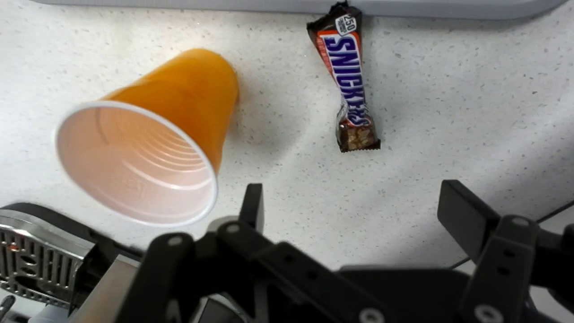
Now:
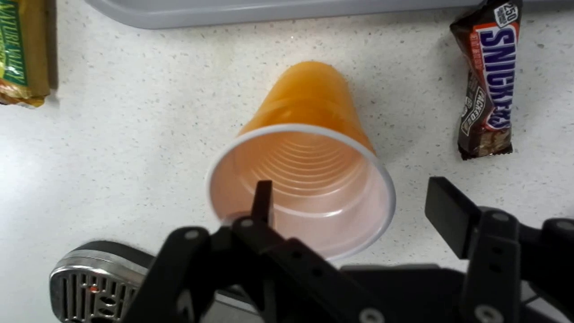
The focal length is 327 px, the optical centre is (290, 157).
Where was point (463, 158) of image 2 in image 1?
[341, 150]
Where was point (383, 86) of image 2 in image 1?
[268, 78]
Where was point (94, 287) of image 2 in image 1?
[13, 245]
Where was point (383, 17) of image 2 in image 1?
[260, 15]
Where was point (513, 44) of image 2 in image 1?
[355, 51]
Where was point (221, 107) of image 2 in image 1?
[125, 84]
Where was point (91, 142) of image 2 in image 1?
[6, 106]
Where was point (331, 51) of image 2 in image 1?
[218, 41]
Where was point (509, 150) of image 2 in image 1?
[377, 147]
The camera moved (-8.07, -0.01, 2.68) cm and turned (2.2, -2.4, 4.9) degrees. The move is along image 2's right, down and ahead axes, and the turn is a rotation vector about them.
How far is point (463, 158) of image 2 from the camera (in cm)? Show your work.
In image 1: (341, 150)
Lens distortion: small
Without the rotation = (341, 150) rotated by (-2.2, 2.4, -4.9) degrees = (355, 158)
Shift in x = 355 - 463 = -108 px
Pixels from centre = 355 - 290 = 65 px
Depth = (focal length × move right - pixels from centre × move ahead) / shift = (327 × (-8.07) - 65 × 2.68) / (-108) = (-2638.89 - 174.2) / (-108) = -2813.09 / (-108) = 26.0 cm
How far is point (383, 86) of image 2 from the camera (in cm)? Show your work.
In image 1: (268, 78)
Lens distortion: small
Without the rotation = (268, 78) rotated by (-2.2, 2.4, -4.9) degrees = (276, 93)
Shift in x = 276 - 383 = -107 px
Pixels from centre = 276 - 290 = -14 px
Depth = (focal length × move right - pixels from centre × move ahead) / shift = (327 × (-8.07) - (-14) × 2.68) / (-107) = (-2638.89 - (-37.52)) / (-107) = -2601.37 / (-107) = 24.3 cm
